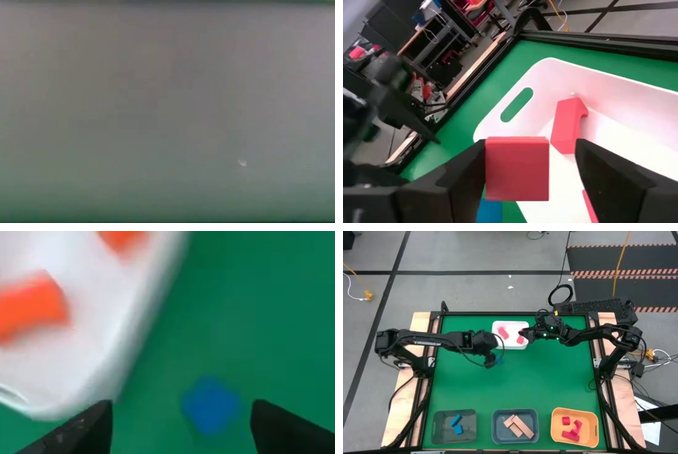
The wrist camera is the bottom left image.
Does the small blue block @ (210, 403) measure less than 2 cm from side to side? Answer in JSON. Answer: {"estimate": false}
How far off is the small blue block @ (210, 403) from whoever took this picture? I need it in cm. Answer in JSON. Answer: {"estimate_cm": 22.0}
